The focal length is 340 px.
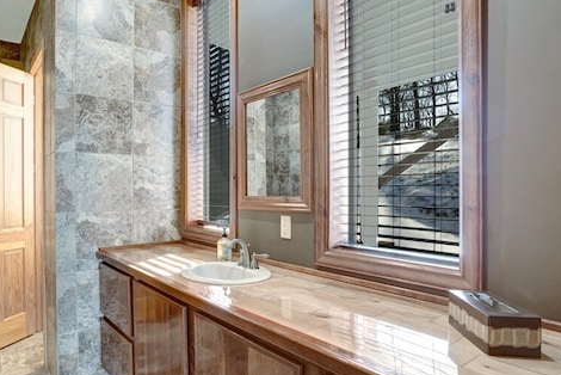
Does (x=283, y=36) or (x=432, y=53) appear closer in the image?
(x=432, y=53)

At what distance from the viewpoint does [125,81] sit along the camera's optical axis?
7.68ft

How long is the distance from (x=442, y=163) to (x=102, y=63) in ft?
7.05

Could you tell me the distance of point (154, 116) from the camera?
2.50m

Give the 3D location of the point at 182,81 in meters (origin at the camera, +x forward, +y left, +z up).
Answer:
(2.65, 0.79, 0.83)

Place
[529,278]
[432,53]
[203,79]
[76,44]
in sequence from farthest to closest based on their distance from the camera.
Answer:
[203,79] > [76,44] > [432,53] > [529,278]

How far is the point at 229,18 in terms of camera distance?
2224 millimetres

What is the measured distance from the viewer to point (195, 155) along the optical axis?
2.58m

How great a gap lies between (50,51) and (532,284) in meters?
2.78

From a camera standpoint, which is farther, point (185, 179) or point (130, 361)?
point (185, 179)

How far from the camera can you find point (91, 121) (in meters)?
2.17

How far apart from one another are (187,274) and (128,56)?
66.5 inches

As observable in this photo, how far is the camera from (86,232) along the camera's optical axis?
2148 mm

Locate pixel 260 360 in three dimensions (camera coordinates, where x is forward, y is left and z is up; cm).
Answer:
(103, 6, -53)

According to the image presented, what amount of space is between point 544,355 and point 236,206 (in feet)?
4.98

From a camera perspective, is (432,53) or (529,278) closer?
(529,278)

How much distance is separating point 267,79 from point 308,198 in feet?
2.34

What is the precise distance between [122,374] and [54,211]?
1098 millimetres

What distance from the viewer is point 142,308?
168 centimetres

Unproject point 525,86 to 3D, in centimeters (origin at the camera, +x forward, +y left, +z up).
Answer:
(109, -70, 29)

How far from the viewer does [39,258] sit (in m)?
2.90

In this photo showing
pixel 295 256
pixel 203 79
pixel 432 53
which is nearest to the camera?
pixel 432 53

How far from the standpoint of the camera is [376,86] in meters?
1.55
